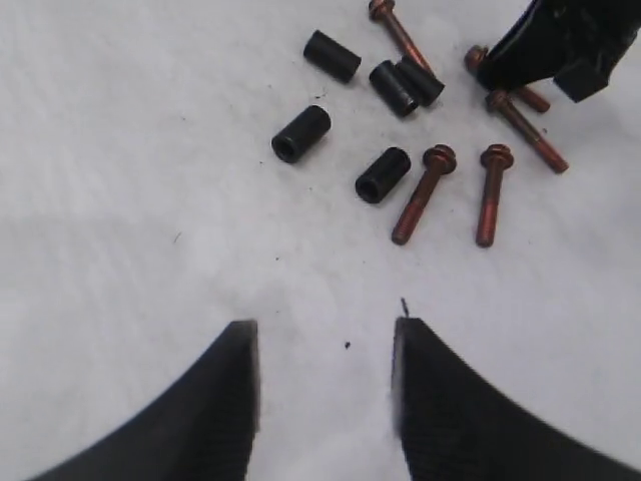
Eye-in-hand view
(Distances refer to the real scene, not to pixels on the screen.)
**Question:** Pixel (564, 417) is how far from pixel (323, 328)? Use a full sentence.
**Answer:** The real-world distance between pixel (323, 328) and pixel (564, 417) is approximately 126 millimeters.

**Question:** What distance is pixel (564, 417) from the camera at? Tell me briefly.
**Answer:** The camera sees pixel (564, 417) at a depth of 238 millimeters.

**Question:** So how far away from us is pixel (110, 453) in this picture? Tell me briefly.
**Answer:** The camera is separated from pixel (110, 453) by 67 millimeters.

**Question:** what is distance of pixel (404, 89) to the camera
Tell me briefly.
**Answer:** The camera depth at pixel (404, 89) is 295 millimeters.

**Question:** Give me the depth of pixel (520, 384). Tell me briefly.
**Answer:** Pixel (520, 384) has a depth from the camera of 239 millimeters.

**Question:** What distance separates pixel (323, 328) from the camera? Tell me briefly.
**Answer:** Pixel (323, 328) sits 217 millimeters from the camera.

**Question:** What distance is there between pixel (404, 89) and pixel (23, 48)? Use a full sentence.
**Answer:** The real-world distance between pixel (404, 89) and pixel (23, 48) is approximately 197 millimeters.

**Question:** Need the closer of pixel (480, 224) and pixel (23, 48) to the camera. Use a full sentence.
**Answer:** In the comparison between pixel (480, 224) and pixel (23, 48), the closer to the camera is pixel (23, 48).

